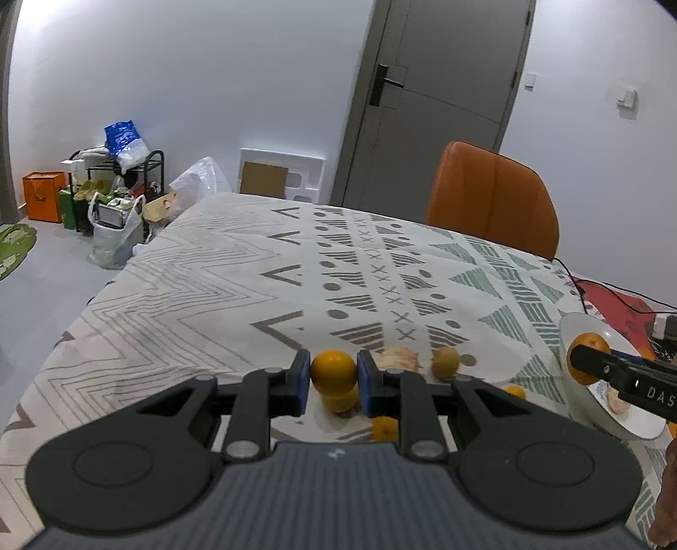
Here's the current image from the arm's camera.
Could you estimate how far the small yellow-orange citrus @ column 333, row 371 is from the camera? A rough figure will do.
~129 mm
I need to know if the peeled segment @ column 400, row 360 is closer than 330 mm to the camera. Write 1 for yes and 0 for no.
1
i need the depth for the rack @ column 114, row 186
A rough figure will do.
~1391 mm
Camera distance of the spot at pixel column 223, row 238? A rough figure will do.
~364 mm
